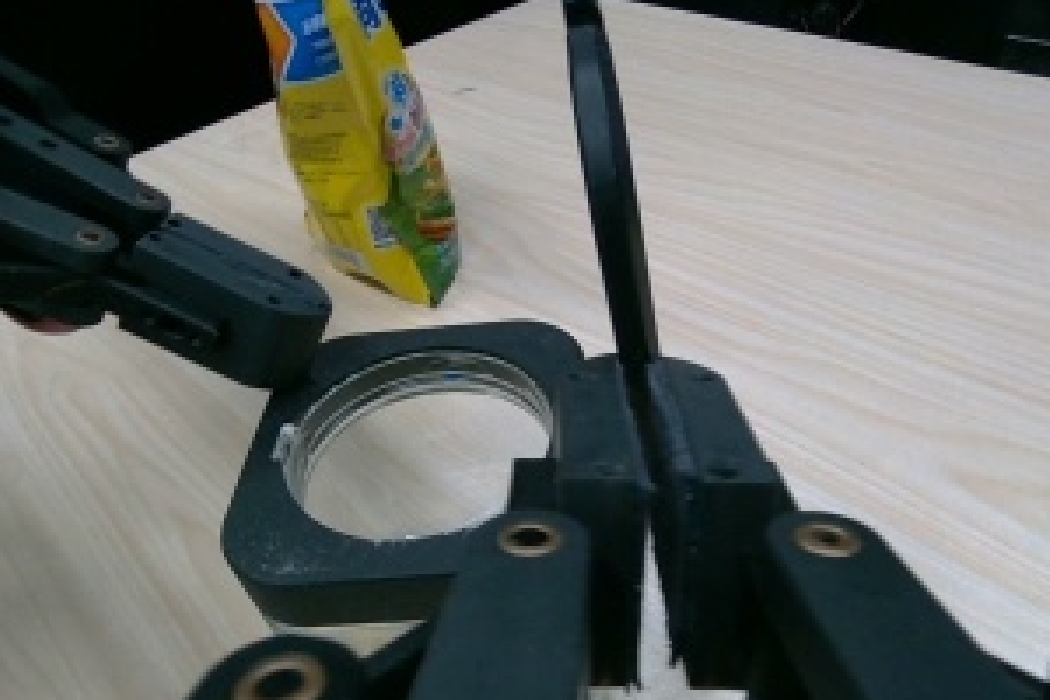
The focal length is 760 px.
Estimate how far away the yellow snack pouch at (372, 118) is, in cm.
30.3
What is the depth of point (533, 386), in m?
0.18
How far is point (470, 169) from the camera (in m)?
0.43
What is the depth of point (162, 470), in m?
0.27
